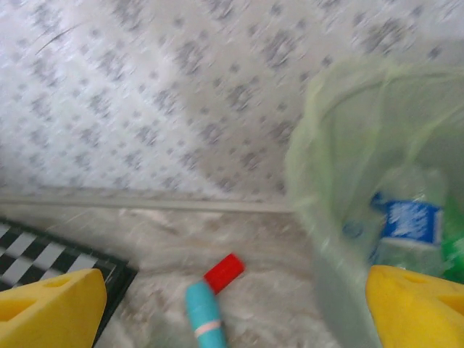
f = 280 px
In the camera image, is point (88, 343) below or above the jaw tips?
Below.
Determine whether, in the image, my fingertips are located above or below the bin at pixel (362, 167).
Below.
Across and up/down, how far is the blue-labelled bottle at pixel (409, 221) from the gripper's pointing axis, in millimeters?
Right by 190 millimeters, down by 102 millimeters.
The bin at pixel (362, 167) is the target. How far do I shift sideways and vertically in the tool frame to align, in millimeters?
Right by 158 millimeters, down by 66 millimeters.
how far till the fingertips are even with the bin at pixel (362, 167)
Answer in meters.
0.244 meters.
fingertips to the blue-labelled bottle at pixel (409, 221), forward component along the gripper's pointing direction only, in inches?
7.1 inches.
